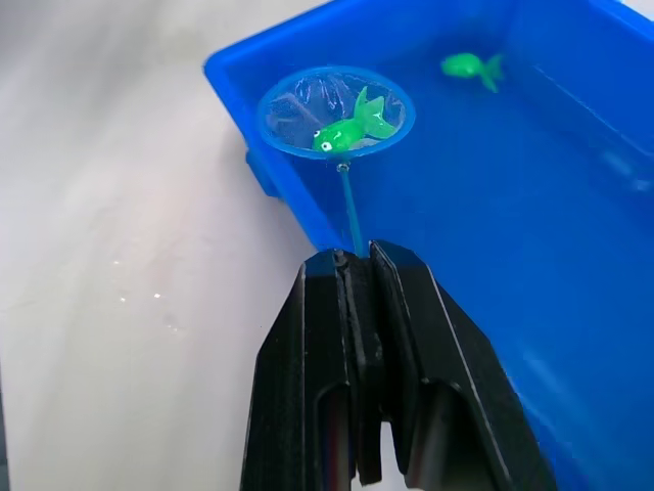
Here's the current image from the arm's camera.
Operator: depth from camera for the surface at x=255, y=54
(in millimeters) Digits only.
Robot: 218
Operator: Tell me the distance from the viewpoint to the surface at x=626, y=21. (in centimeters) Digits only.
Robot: 19.4
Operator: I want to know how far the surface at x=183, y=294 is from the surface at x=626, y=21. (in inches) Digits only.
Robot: 10.6
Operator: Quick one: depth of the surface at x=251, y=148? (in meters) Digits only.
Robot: 0.196
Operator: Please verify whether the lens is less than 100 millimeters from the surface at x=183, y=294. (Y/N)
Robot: N
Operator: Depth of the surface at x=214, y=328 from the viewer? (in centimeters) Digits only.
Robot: 21.3
